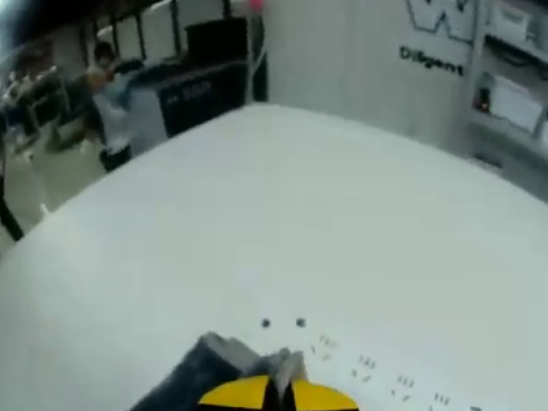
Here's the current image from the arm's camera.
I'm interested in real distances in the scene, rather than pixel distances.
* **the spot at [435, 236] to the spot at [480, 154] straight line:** 203.6 cm
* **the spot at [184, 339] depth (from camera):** 23.2 cm
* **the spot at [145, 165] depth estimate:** 53.5 cm
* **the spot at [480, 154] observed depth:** 173.3 cm
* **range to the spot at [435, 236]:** 34.4 cm
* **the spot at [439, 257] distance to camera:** 31.2 cm
